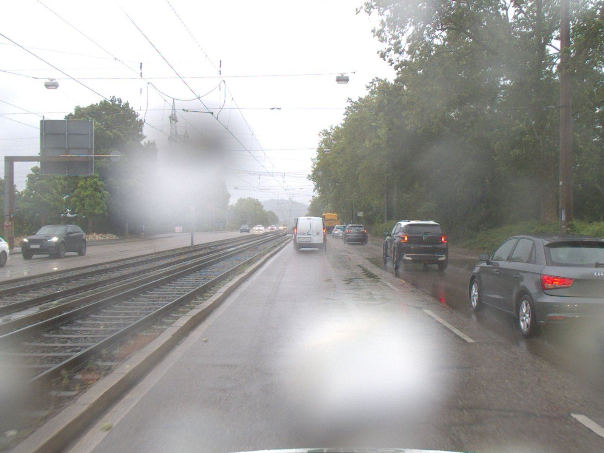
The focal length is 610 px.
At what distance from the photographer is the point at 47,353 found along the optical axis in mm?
8202

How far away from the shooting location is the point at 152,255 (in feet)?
104

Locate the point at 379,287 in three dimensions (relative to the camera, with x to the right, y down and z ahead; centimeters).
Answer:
(179, 135, 1404)

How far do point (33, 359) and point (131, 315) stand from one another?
11.4 ft

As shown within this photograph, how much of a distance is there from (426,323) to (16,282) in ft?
42.4

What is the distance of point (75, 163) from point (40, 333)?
34.3 m

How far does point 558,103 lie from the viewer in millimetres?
23426

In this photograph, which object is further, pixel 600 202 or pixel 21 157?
pixel 21 157

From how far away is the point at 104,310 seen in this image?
12.0 metres

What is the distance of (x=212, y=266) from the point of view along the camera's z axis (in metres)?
24.2

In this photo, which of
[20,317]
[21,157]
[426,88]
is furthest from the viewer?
[21,157]

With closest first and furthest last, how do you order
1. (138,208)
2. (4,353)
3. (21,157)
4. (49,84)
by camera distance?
1. (4,353)
2. (49,84)
3. (21,157)
4. (138,208)

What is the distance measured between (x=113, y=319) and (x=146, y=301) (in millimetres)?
2201

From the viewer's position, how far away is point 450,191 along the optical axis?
126 ft

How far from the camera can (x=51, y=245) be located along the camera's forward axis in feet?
102

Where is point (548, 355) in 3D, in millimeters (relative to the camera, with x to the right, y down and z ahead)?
(3112, 1549, 7592)

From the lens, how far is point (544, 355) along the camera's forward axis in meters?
7.49

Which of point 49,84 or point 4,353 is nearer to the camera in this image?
point 4,353

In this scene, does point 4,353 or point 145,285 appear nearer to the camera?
point 4,353

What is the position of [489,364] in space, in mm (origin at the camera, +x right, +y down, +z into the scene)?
(2049, 1437, 6620)

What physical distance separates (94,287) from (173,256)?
14675mm

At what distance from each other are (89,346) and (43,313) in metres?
3.16

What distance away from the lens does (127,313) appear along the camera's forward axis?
464 inches
